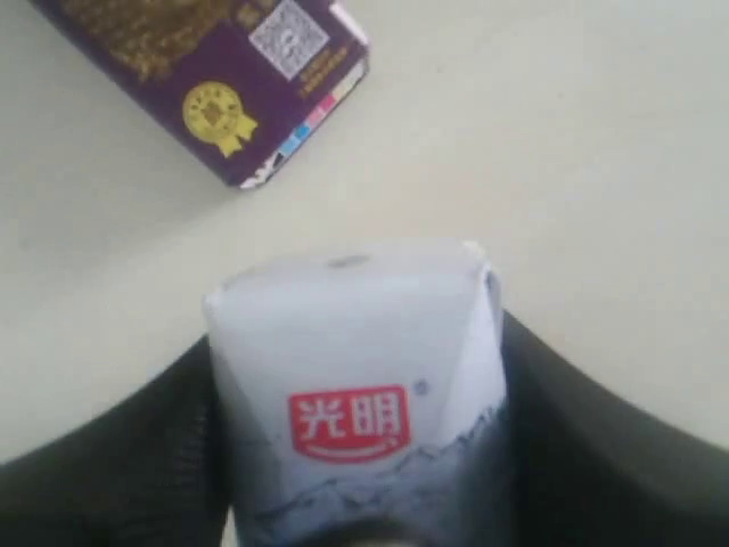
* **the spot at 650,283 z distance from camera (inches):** 7.2
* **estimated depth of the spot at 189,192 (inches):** 7.0
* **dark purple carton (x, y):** 216,67
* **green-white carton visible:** no
